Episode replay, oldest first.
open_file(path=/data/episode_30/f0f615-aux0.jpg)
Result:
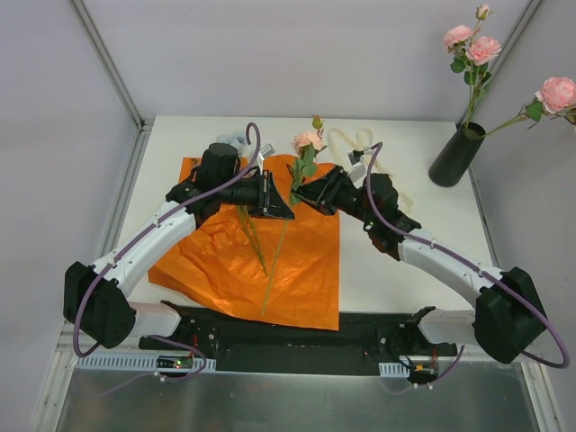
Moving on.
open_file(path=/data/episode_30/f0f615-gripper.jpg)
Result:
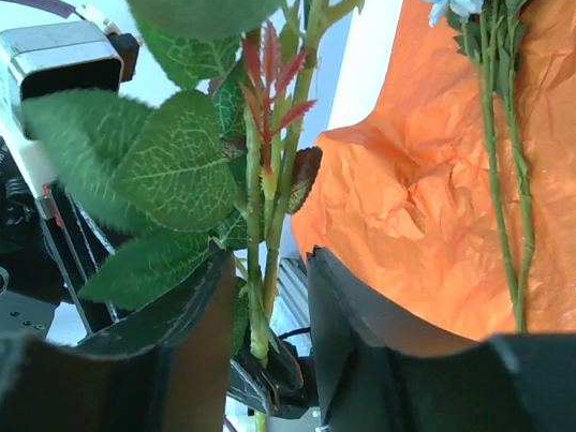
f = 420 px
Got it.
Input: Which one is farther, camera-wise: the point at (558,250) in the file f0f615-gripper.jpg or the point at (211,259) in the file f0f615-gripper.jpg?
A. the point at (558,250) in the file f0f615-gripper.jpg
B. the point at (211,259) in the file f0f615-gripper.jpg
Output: A.
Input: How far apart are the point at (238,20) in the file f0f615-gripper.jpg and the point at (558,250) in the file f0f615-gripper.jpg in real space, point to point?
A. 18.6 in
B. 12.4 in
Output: B.
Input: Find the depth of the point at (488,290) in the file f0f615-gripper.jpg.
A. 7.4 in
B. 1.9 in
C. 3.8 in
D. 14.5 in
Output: D.
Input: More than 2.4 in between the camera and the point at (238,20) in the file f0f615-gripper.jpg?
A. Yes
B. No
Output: A.
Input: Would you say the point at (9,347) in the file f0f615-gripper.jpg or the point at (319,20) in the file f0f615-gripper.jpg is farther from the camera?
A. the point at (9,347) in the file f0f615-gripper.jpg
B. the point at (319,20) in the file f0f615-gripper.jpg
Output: B.
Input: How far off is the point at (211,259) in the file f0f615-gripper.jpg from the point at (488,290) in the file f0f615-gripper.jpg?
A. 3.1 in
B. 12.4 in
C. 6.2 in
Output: B.
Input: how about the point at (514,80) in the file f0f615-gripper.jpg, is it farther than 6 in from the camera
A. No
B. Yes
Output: B.
